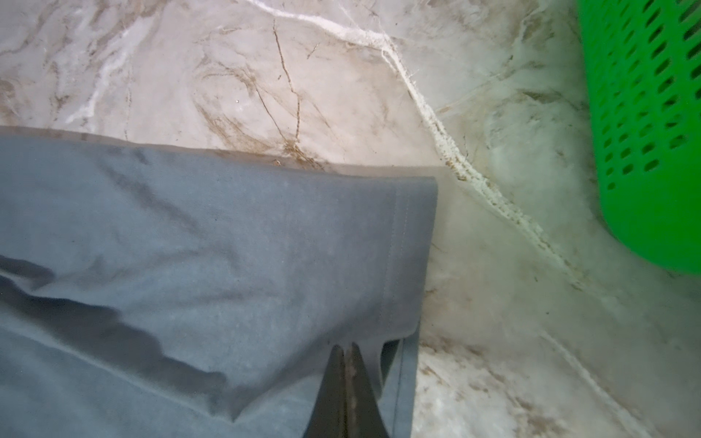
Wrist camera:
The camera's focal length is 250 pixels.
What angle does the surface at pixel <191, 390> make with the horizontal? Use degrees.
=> 18
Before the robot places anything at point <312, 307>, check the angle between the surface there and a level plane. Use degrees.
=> 10
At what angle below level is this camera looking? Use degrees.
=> 77
